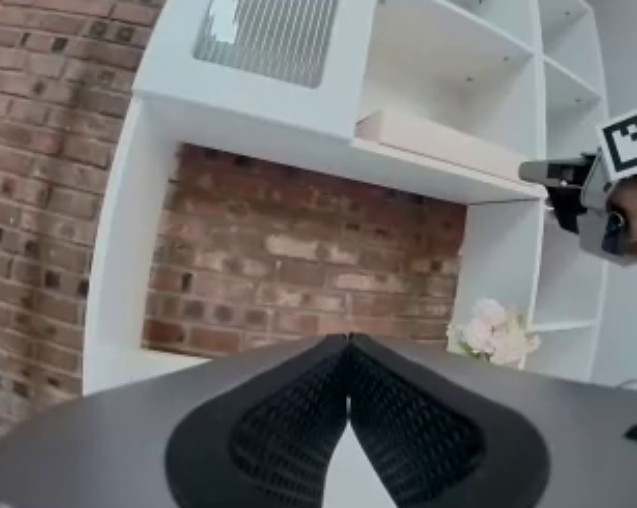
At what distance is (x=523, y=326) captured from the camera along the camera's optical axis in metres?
0.519

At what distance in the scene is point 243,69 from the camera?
357 millimetres

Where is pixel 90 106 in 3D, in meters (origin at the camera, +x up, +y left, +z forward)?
(0.304, 0.528, 0.577)

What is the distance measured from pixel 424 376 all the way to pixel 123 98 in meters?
0.788

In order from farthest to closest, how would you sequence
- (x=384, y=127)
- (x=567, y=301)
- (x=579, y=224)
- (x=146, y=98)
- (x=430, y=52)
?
(x=567, y=301)
(x=430, y=52)
(x=384, y=127)
(x=146, y=98)
(x=579, y=224)

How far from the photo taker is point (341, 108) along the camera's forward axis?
0.388 m

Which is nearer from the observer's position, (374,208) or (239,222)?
(239,222)

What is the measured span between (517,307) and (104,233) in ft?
2.275

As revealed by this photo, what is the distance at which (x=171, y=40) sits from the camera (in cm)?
32.6

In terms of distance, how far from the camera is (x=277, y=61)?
1.197 ft

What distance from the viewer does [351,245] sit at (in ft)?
2.485

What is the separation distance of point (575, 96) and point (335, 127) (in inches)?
27.84

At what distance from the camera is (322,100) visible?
0.381 m

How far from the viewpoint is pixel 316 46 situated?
373 millimetres

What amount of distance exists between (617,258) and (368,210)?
550 mm

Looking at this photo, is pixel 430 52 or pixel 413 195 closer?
pixel 430 52

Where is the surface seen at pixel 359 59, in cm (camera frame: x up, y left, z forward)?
(27.5, -5.7, 38.5)
